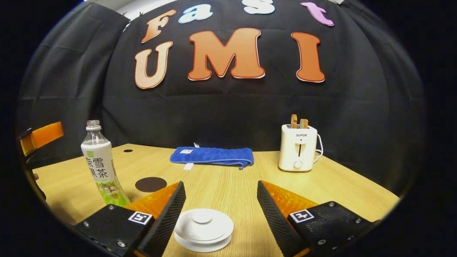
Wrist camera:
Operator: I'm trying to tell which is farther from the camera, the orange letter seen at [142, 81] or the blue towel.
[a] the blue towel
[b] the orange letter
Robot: b
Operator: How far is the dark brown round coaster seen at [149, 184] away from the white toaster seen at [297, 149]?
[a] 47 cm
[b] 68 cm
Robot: a
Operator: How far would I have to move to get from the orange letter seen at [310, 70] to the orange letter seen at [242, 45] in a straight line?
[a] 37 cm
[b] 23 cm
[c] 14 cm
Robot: a
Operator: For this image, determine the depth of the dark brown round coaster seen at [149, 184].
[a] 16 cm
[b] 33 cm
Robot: b
